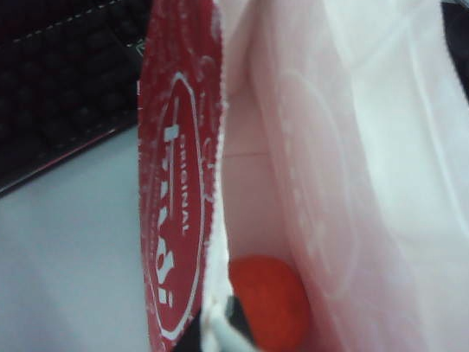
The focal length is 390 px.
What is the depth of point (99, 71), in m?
0.349
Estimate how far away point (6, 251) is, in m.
0.307
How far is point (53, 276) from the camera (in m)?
0.306
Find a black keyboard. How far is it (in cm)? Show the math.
Position in the image: (56, 87)
Edge pixels: (33, 28), (94, 142)
Span in pixels = sqrt((94 - 33)^2 + (142 - 28)^2) = 129 px
Actual span: about 11.9 cm
Distance = focal length * actual span / span in pixels = 390 * 11.9 / 129 = 36.0 cm
